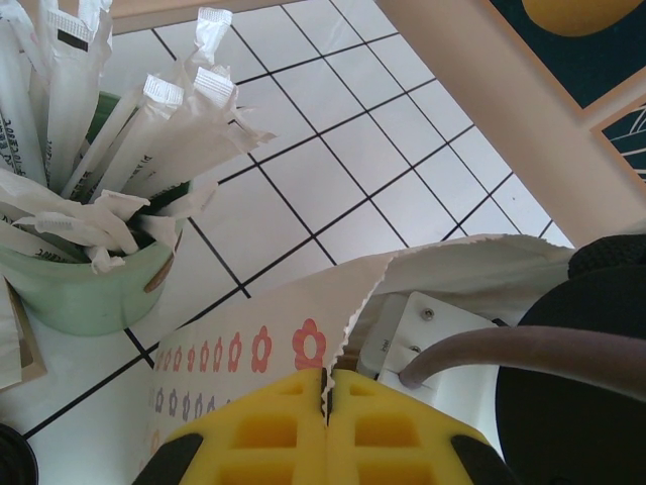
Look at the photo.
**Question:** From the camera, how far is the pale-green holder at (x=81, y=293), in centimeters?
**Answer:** 21.2 centimeters

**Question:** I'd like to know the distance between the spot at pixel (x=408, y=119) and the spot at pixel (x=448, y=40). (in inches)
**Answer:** 8.4 inches

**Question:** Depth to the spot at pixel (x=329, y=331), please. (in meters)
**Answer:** 0.100 meters

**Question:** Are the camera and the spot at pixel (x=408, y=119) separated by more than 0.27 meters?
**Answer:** yes

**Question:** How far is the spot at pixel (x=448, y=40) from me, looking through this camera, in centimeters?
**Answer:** 67.8 centimeters

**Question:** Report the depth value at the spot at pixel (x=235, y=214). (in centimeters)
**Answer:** 40.0 centimeters

